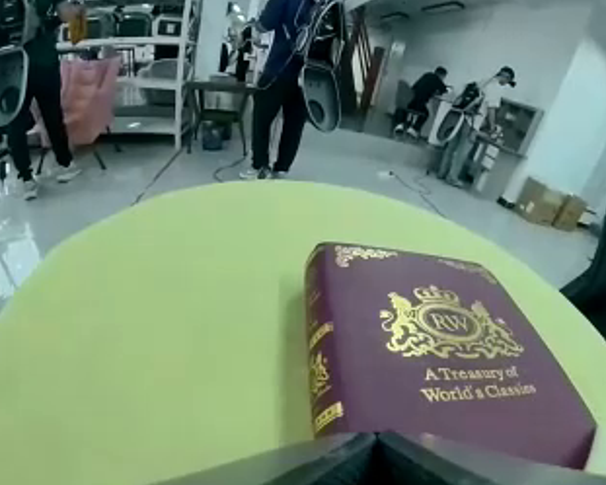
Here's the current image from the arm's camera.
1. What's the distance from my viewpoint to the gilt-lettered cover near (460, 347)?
13.9 cm.
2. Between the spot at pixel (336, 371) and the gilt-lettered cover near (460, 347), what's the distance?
7.4 cm.
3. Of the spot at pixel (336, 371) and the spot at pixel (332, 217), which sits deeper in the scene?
The spot at pixel (332, 217).
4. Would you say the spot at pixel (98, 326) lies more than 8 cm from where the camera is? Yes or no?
Yes.
